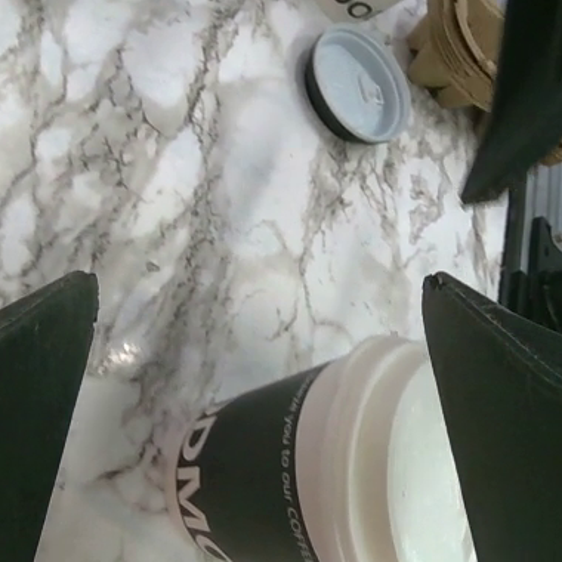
Would nudging the lid near column 358, row 92 a little to the left in the camera's view make the gap between the lid near column 358, row 92 and the gripper smaller or larger?
a: larger
b: smaller
=> b
Turning the photo 90 degrees so its left edge becomes the bottom, would the lid near column 358, row 92 be above or below the gripper?
a: below
b: above
=> b
